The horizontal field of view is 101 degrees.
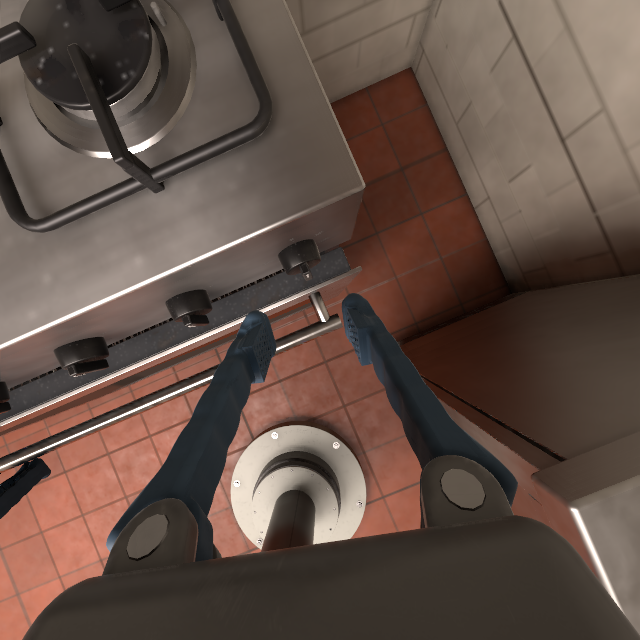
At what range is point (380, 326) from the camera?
0.138m

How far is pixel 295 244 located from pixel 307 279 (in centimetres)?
4.3

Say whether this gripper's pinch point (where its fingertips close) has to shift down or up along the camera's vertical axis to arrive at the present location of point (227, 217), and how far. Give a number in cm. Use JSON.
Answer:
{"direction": "up", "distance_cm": 8.3}

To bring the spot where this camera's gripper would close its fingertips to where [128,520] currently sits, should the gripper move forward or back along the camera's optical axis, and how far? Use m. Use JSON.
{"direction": "back", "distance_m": 0.106}

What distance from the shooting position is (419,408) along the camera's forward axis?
87 millimetres

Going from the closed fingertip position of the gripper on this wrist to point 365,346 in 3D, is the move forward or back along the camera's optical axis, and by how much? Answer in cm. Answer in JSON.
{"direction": "back", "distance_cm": 3.4}

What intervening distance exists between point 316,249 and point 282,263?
3.7 centimetres

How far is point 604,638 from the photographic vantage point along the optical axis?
3.4 centimetres

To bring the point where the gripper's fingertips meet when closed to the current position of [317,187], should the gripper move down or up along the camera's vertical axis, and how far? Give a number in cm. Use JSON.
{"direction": "up", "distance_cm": 10.6}

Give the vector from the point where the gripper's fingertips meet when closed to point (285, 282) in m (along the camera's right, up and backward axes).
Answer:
(-0.037, 0.052, -0.166)

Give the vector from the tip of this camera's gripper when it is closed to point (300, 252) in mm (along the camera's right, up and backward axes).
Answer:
(-11, 68, -76)

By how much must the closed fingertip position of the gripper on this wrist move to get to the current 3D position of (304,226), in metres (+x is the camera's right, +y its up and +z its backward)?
(-0.005, 0.084, -0.050)

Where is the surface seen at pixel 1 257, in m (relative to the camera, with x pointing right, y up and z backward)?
(-0.257, 0.050, -0.212)

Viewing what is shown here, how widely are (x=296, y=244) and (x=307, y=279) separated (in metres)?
0.042

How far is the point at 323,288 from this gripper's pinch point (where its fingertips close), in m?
0.190

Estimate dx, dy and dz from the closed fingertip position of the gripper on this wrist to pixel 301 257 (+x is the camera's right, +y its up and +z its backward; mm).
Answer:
(-10, 64, -77)

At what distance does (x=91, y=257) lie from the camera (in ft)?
0.686

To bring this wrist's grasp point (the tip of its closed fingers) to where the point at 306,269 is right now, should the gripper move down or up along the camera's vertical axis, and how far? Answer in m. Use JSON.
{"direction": "up", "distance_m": 0.052}

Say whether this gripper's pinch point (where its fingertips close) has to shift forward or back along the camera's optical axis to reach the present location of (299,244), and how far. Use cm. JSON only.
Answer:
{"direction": "forward", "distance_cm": 7.6}

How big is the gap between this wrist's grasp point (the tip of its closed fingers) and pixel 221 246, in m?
0.096
